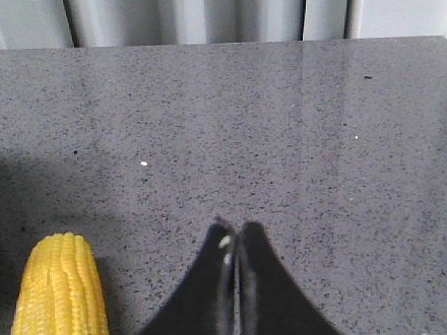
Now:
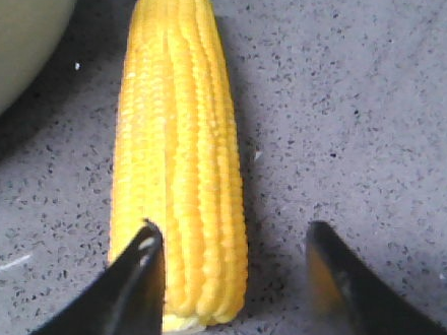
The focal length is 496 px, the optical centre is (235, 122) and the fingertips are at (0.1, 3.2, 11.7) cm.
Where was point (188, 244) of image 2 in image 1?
out of view
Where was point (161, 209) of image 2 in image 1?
out of view
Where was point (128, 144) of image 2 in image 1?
out of view
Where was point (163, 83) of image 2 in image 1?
[44, 308]
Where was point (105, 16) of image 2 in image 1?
[6, 275]
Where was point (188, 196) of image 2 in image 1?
out of view
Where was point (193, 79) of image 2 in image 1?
[70, 301]
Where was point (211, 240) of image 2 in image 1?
out of view
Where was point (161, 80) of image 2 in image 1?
[43, 306]
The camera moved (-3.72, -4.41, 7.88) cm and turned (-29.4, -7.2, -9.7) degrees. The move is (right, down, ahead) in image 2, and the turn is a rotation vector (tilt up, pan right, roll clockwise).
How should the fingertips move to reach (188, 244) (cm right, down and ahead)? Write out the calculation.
Same point in image 1: out of view, so can't triangulate
Depth ≈ 16.8 cm
Right of the camera = (x − centre x) × depth ÷ focal length = (188 − 235) × 16.8 ÷ 496 = -1.6 cm
Down from the camera = (y − centre y) × depth ÷ focal length = (244 − 122) × 16.8 ÷ 496 = 4.1 cm
From the fingertips = (right, down, depth) − fingertips = (-1.6, 4.1, 16.8) − (0.1, 3.2, 11.7) = (-1.7, 0.9, 5.1) cm
If I closed now, would that point be between the fingertips? no
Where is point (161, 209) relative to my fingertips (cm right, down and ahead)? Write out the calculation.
Same point in image 1: out of view, so can't triangulate
Depth ≈ 17.2 cm
Right of the camera = (x − centre x) × depth ÷ focal length = (161 − 235) × 17.2 ÷ 496 = -2.6 cm
Down from the camera = (y − centre y) × depth ÷ focal length = (209 − 122) × 17.2 ÷ 496 = 3.0 cm
From the fingertips = (right, down, depth) − fingertips = (-2.6, 3.0, 17.2) − (0.1, 3.2, 11.7) = (-2.7, -0.2, 5.5) cm
If I closed now, would that point be between the fingertips? no
